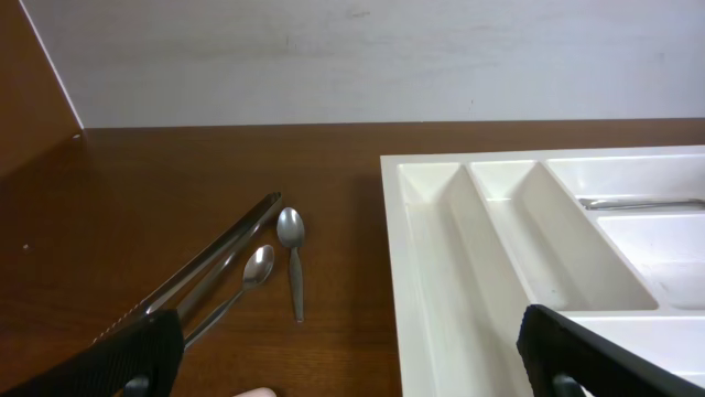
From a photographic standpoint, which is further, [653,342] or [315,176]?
[315,176]

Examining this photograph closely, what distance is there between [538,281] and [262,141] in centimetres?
44.3

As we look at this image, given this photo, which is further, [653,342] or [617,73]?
[617,73]

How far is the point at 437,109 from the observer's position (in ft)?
1.95

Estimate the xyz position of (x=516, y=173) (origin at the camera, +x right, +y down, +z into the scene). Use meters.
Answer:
(0.180, -0.029, 0.396)

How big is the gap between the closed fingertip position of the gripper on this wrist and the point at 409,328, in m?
0.14

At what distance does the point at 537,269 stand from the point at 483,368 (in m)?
0.12

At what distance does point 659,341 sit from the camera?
0.763ft

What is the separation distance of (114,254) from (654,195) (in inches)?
23.68

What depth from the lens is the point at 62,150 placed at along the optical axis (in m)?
0.59

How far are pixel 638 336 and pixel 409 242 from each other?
0.538 feet

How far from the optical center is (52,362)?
0.899 feet

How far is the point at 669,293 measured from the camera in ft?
0.96

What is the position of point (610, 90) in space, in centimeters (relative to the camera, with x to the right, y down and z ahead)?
(40.3, -17.0, 55.6)

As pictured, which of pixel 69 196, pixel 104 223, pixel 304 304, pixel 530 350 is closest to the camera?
pixel 530 350

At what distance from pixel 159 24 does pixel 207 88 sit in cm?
11.5

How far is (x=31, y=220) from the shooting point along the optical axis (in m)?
0.43

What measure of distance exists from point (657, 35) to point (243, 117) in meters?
0.65

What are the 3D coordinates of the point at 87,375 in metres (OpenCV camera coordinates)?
(-0.047, 0.031, 0.063)

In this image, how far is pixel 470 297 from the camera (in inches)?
12.12

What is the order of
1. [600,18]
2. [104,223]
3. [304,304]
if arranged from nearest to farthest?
[304,304] → [104,223] → [600,18]

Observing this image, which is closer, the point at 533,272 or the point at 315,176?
the point at 533,272

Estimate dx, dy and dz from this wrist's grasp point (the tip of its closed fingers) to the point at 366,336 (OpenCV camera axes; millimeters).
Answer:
(10, 73, 183)

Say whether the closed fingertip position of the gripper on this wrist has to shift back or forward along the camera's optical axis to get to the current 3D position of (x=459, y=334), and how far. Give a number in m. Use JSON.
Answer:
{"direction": "forward", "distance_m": 0.183}

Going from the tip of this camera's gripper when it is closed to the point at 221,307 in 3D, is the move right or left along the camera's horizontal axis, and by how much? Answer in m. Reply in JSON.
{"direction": "left", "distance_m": 0.113}

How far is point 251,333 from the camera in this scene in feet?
0.94

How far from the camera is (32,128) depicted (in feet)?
1.89
